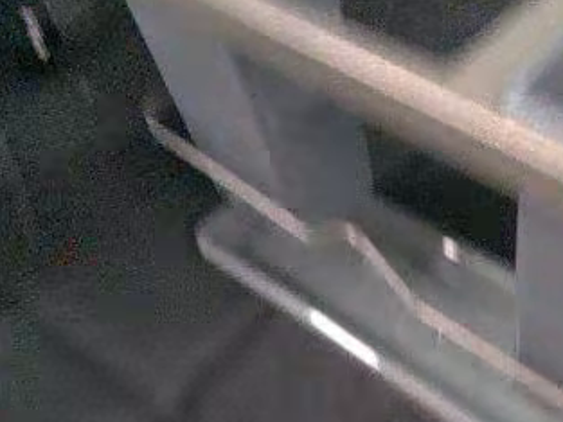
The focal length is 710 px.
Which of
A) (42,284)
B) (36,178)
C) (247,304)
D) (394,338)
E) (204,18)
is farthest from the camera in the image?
(36,178)

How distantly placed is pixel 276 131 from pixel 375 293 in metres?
0.09

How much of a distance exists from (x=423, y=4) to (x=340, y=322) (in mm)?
306

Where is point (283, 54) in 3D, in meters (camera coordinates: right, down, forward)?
(0.001, -0.035, 0.168)

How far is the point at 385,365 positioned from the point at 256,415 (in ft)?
0.19

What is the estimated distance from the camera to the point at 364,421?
0.27m

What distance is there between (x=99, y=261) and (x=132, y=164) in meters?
0.06

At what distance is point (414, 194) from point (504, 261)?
5.5cm

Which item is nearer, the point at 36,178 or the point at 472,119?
the point at 472,119

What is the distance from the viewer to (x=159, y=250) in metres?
0.34

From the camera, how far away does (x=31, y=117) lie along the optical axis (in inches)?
16.93

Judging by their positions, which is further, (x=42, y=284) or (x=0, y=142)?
(x=0, y=142)

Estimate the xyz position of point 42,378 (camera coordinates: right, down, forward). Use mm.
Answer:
(-102, 72, 314)

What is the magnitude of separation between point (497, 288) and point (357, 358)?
6.2cm

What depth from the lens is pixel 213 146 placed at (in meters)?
0.27

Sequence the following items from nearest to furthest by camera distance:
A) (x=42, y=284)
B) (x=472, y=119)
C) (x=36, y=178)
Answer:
(x=472, y=119), (x=42, y=284), (x=36, y=178)

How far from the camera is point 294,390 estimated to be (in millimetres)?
281

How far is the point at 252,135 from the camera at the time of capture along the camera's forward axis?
0.797 feet

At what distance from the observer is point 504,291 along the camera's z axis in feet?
0.88

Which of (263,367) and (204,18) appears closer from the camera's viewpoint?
(204,18)

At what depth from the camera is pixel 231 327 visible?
1.008 feet

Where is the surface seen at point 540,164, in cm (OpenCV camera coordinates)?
(4.6, -0.9, 12.3)

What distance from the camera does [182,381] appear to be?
11.67 inches
